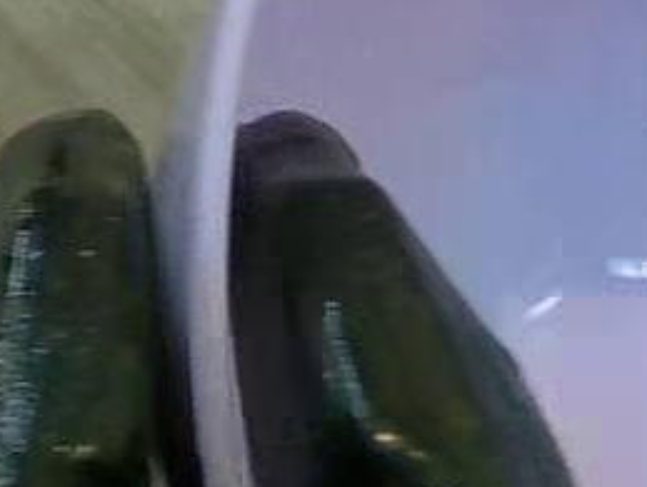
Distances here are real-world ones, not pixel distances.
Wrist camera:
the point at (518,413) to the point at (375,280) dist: 1.2 cm
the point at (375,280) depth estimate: 6.7 cm
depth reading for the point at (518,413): 6.6 cm
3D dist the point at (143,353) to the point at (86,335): 0.4 cm
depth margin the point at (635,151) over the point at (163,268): 8.1 cm
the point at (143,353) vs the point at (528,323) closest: the point at (143,353)
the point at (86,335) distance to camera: 6.1 cm
